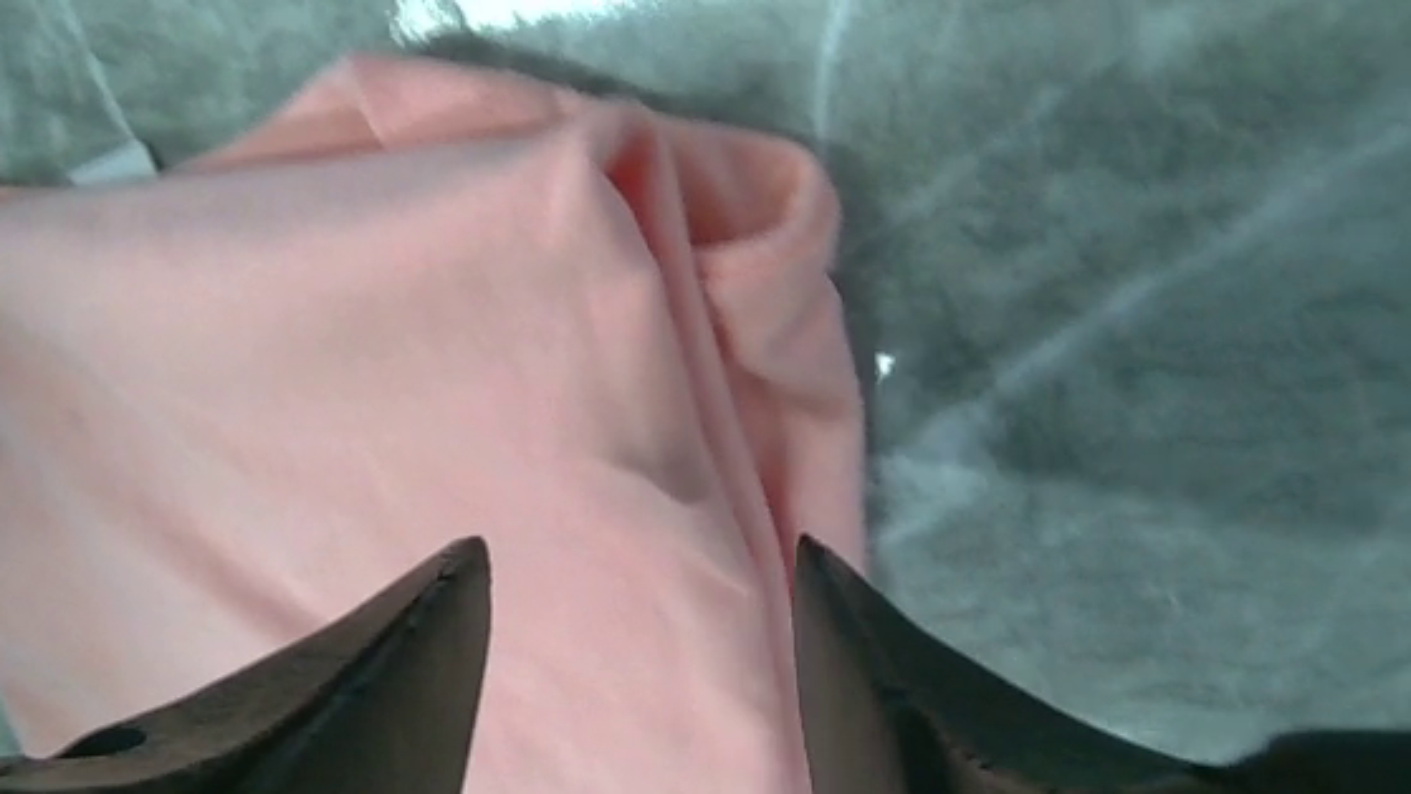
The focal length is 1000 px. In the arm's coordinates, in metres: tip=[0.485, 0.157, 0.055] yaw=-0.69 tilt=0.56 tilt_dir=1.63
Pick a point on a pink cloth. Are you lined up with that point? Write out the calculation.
Pink cloth: at (178, 408)
Where the gripper would land: (671, 522)
Offset right in the picture ≈ -0.104 m
Offset up in the picture ≈ 0.002 m
Picture right, in the arm's axes = (cos(yaw), sin(yaw)) = (cos(-0.69), sin(-0.69)) = (0.771, -0.637)
Picture up, in the arm's axes = (-sin(yaw), cos(yaw)) = (0.637, 0.771)
Move = offset right · picture right + offset up · picture up = -0.104 · (0.771, -0.637) + 0.002 · (0.637, 0.771) = (-0.079, 0.068) m
Target = tip + move = (0.485, 0.157) + (-0.079, 0.068) = (0.406, 0.225) m
Distance to move = √((-0.079)² + 0.068²) = 0.104 m
Lined up (within 0.02 m)? 0.104 ≥ 0.02, so no
